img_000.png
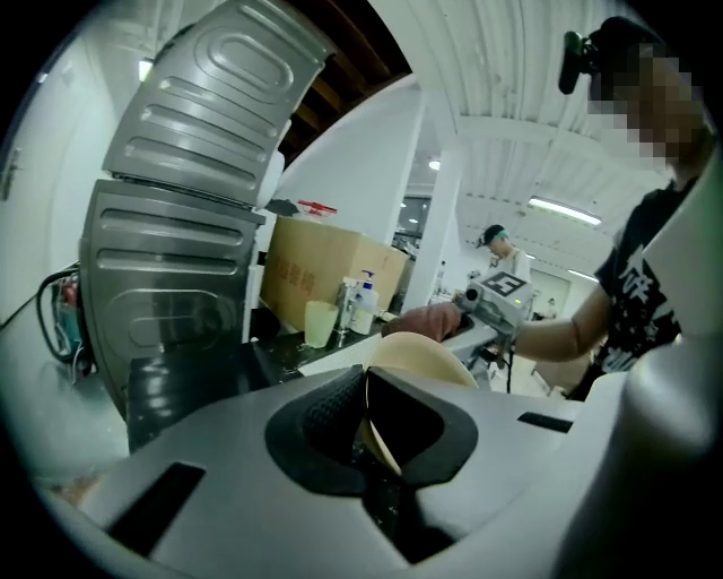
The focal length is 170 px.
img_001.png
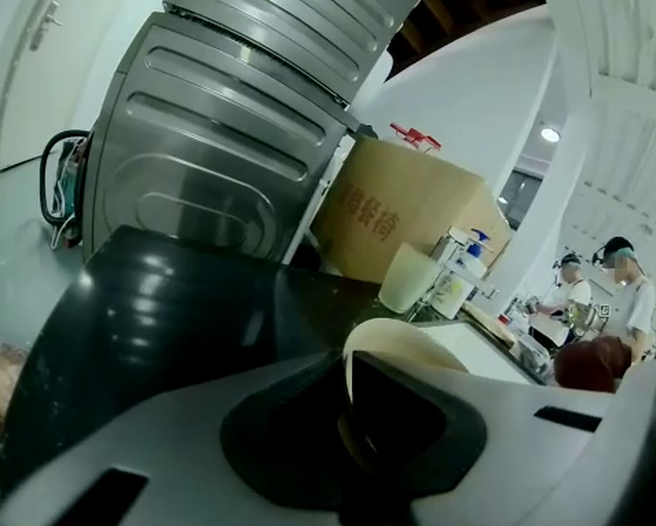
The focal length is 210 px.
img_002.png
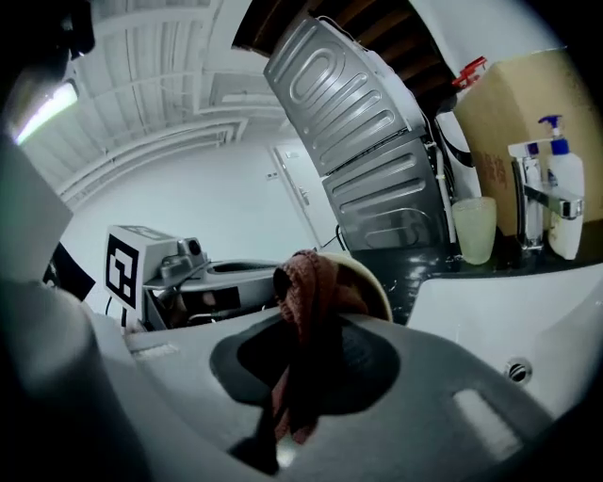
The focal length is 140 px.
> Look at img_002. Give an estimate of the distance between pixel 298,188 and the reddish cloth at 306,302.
approx. 98.2 in
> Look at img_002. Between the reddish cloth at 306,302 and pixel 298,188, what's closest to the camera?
the reddish cloth at 306,302
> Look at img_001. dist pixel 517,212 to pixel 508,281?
approx. 176.7 in
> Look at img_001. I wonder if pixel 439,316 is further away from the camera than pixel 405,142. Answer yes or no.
no
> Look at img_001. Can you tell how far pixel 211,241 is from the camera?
approx. 18.5 in
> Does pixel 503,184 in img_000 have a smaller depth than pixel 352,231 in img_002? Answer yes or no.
no
